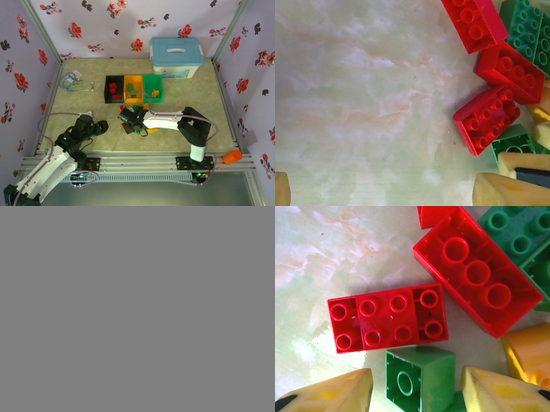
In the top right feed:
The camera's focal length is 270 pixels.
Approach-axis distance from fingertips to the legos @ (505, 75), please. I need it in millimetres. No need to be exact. The approach-axis offset between the TCP and the legos @ (505, 75) is 143 millimetres.
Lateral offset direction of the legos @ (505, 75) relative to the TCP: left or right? To reach the legos @ (505, 75), the hand has to go right.
